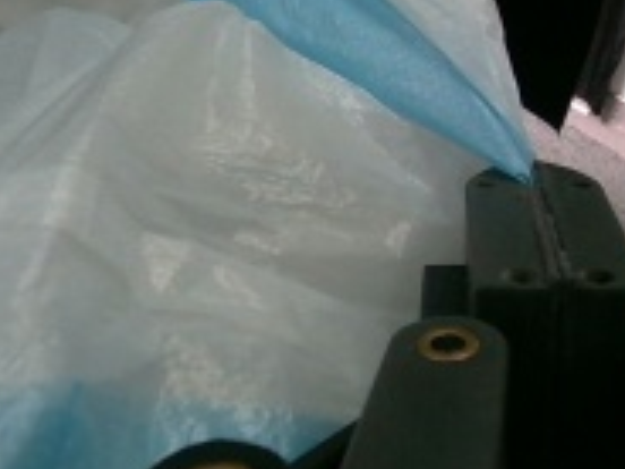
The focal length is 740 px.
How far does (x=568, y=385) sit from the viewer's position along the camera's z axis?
0.08 metres

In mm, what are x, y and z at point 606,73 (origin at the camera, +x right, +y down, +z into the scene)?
(747, -412, 1768)

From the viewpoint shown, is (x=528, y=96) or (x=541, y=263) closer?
(x=541, y=263)

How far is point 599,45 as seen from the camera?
66.84 inches

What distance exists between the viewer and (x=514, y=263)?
8.1cm

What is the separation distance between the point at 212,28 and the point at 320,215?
43mm

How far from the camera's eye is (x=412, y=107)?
0.405 ft

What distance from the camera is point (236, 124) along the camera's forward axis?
0.447 feet

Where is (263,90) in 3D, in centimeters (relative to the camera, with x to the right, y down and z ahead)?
(-0.8, -2.6, 13.7)

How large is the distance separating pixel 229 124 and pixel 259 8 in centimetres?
2.4

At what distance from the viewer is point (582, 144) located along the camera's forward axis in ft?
6.02

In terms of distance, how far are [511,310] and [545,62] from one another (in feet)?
5.23

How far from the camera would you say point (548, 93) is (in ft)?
5.18

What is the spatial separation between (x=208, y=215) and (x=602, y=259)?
0.240 feet

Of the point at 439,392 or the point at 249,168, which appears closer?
the point at 439,392

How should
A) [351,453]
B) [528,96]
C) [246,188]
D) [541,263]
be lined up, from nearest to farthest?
[351,453]
[541,263]
[246,188]
[528,96]

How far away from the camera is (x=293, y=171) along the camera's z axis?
13.2 centimetres
